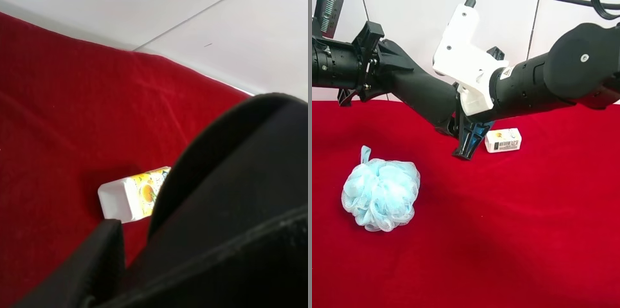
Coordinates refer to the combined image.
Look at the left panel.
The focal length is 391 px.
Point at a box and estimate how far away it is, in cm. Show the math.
Location: (132, 192)
Edge pixels: (132, 175), (144, 217)
Size in pixels = sqrt((144 - 132)^2 + (217 - 175)^2) = 44 px
Physical size ≈ 4.2 cm
Distance from the camera = focal length * physical size / size in pixels = 391 * 4.2 / 44 = 37.3 cm
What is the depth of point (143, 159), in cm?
46.0
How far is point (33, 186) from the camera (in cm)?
33.2
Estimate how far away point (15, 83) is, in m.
0.35
